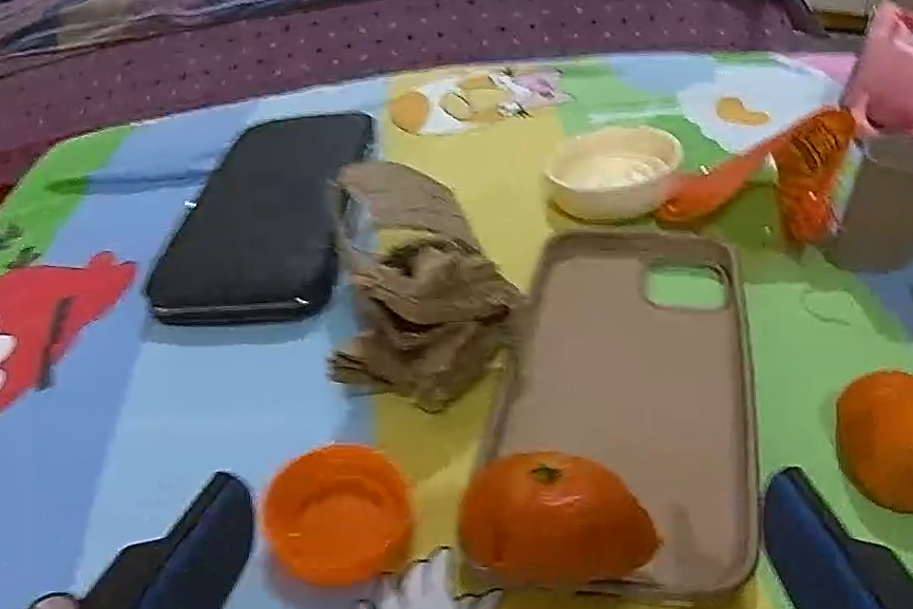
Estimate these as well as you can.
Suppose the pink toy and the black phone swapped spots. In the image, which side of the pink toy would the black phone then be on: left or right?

Right.

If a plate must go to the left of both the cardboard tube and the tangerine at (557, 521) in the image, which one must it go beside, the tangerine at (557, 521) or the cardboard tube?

The tangerine.

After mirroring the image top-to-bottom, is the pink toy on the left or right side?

Right.

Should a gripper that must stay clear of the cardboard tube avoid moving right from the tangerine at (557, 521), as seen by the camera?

Yes.

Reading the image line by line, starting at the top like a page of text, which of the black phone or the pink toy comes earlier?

The pink toy.

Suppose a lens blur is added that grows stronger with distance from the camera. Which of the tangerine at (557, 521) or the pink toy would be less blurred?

The tangerine.

